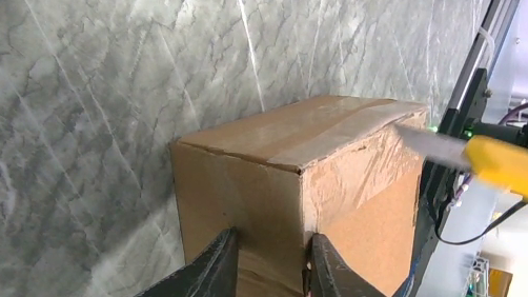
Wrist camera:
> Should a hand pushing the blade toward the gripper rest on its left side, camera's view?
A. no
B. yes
A
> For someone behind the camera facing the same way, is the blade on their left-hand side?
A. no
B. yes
A
